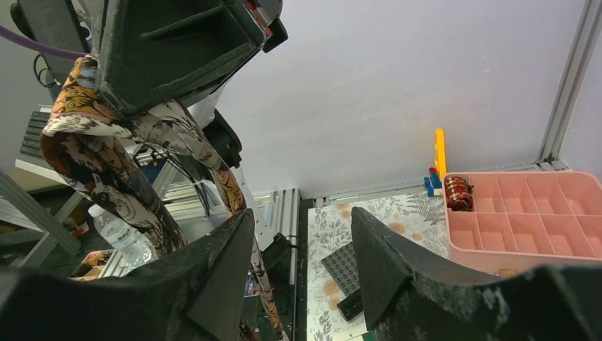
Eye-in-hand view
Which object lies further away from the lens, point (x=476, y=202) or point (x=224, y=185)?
point (x=476, y=202)
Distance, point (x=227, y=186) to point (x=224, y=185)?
0.2 centimetres
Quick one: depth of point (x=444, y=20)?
65.9 centimetres
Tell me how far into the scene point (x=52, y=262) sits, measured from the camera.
217.2 centimetres
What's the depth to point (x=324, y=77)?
74.9 centimetres
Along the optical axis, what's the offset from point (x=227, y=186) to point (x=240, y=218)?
-2.5 centimetres
